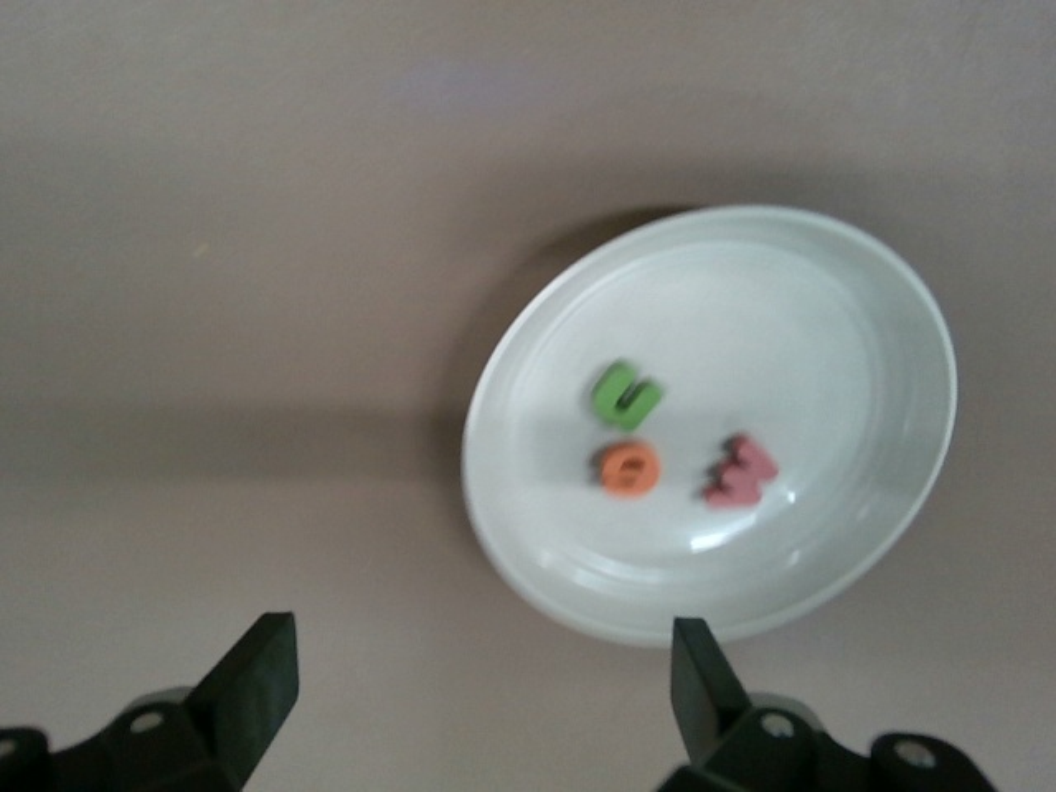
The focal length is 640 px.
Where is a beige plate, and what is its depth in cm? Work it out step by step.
Location: (857, 314)
Edges: (497, 568), (922, 284)
Size in the image = sqrt((922 - 497)^2 + (568 - 284)^2) = 511 px
True size ≈ 19.7 cm
Depth = focal length * true size / size in the image = 640 * 19.7 / 511 = 24.7 cm
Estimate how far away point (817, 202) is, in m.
0.24
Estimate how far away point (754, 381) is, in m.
0.27
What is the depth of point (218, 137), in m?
0.21
